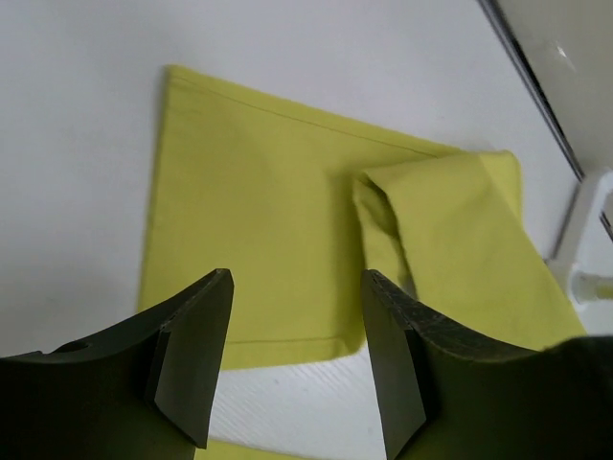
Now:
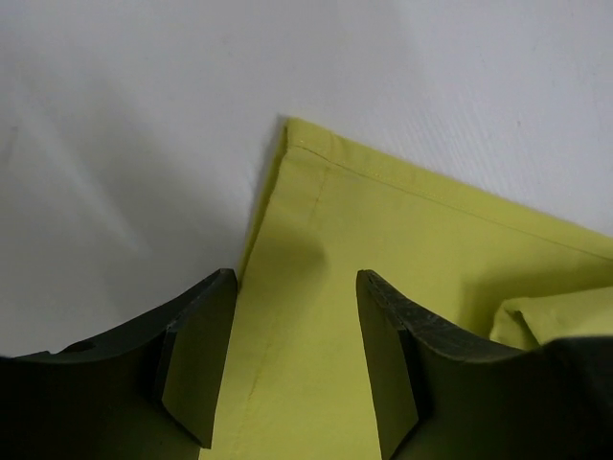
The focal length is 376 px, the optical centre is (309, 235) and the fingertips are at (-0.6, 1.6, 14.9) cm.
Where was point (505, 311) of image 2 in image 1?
[358, 180]
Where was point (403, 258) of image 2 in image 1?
[275, 157]
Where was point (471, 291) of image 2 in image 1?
[334, 180]
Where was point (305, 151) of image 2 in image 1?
[183, 81]
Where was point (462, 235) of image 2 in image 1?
[314, 140]
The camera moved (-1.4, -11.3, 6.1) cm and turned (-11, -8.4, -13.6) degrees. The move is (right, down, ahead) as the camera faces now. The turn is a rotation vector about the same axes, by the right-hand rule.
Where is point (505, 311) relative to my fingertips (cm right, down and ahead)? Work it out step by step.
Same point in image 1: (358, 180)
Lens distortion: small
With the camera's turn undone = (358, 180) rotated by (11, 8.4, 13.6) degrees = (441, 122)
Parallax in y = 122 - 311 = -189 px
Pixels from centre = 122 - 235 = -113 px
Depth = (focal length × move down - pixels from centre × move ahead) / parallax = (376 × (-11.3) - (-113) × 6.1) / (-189) = (-4248.8 - (-689.3)) / (-189) = -3559.5 / (-189) = 18.8 cm
Right of the camera = (x - centre x) × depth / focal length = (505 - 309) × 18.8 / 376 = 9.8 cm
Down from the camera = (y - centre y) × depth / focal length = (311 - 235) × 18.8 / 376 = 3.8 cm
Offset = (right, down, depth) - fingertips = (9.8, 3.8, 18.8) - (-0.6, 1.6, 14.9) = (10.4, 2.2, 3.9) cm
Would closing now pinch that exact spot? no
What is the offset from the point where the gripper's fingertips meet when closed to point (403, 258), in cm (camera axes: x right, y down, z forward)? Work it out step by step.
Same point in image 1: (275, 157)
Lens distortion: small
With the camera's turn undone = (275, 157) rotated by (11, 8.4, 13.6) degrees = (359, 78)
Parallax in y = 78 - 258 = -180 px
Pixels from centre = 78 - 235 = -157 px
Depth = (focal length × move down - pixels from centre × move ahead) / parallax = (376 × (-11.3) - (-157) × 6.1) / (-180) = (-4248.8 - (-957.7)) / (-180) = -3291.1 / (-180) = 18.3 cm
Right of the camera = (x - centre x) × depth / focal length = (403 - 309) × 18.3 / 376 = 4.6 cm
Down from the camera = (y - centre y) × depth / focal length = (258 - 235) × 18.3 / 376 = 1.1 cm
Offset = (right, down, depth) - fingertips = (4.6, 1.1, 18.3) - (-0.6, 1.6, 14.9) = (5.2, -0.5, 3.4) cm
Would closing now pinch that exact spot? no
